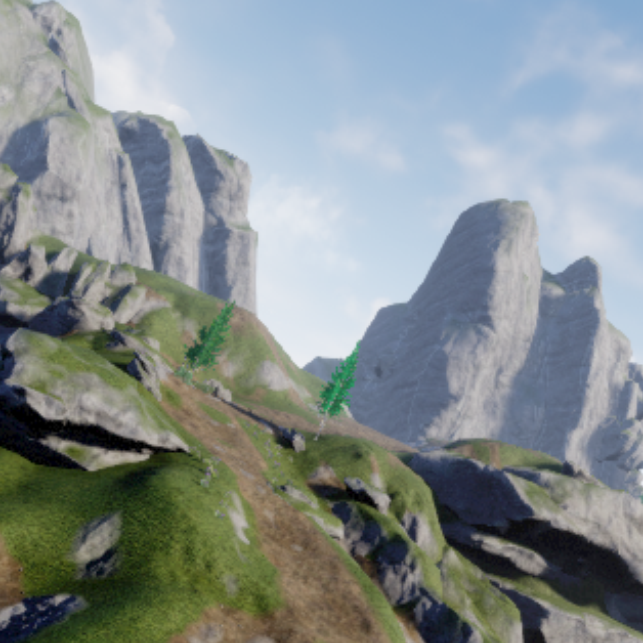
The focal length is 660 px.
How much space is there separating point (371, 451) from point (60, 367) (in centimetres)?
3511

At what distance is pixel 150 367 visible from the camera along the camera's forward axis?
2094 inches

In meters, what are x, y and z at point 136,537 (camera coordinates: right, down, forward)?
(-9.59, 11.17, 31.61)

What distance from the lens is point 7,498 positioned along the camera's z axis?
32.6 metres

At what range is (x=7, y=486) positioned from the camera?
3405 cm

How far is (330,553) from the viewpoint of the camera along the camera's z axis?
41026 mm

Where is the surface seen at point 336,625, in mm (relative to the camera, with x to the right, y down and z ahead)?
(794, 16019, 32724)

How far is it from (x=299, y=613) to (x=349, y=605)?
4285mm

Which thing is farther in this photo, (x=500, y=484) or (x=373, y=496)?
(x=500, y=484)

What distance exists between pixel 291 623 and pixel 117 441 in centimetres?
1703

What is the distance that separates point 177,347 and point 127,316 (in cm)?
684

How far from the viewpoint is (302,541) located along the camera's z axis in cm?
4135

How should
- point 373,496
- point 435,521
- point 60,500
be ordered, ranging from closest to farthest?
point 60,500 → point 373,496 → point 435,521

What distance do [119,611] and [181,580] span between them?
15.3ft

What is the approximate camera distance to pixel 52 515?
31.8 meters

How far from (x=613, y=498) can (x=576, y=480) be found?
152 inches

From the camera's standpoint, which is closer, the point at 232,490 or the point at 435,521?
the point at 232,490

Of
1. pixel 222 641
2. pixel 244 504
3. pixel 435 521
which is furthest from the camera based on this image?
pixel 435 521

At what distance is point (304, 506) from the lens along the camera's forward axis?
4655 cm

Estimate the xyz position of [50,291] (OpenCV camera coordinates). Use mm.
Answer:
(-32019, -3310, 74846)

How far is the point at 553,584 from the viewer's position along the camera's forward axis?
69.3 meters

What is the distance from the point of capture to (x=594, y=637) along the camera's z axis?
6514 cm

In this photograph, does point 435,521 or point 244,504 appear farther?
point 435,521
